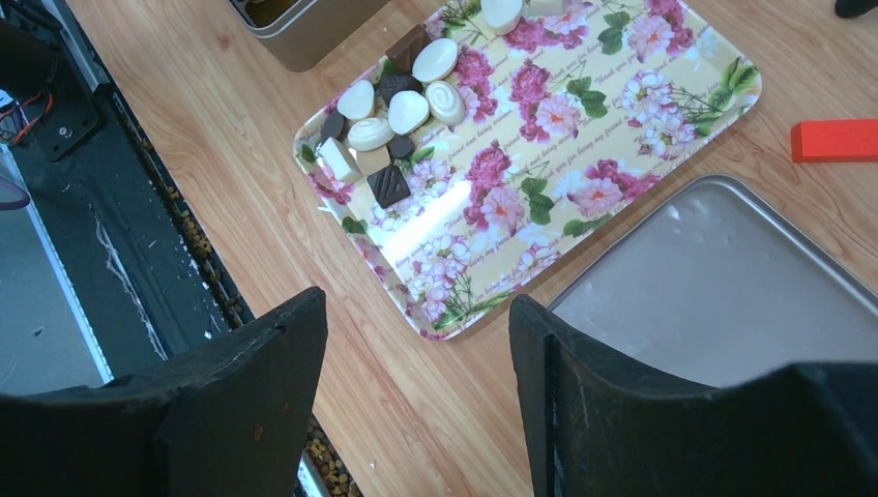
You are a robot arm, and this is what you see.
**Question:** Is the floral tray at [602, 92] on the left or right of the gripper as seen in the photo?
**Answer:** Right.

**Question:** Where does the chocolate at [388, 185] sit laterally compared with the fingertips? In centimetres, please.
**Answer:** 3 centimetres left.

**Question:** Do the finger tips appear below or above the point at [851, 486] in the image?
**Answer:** Above.

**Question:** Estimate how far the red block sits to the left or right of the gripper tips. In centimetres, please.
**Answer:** 26 centimetres right.

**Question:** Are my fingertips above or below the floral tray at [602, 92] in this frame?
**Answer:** Below.

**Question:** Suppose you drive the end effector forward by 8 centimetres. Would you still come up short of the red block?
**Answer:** Yes.

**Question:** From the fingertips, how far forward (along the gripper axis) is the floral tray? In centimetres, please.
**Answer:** Around 22 centimetres.

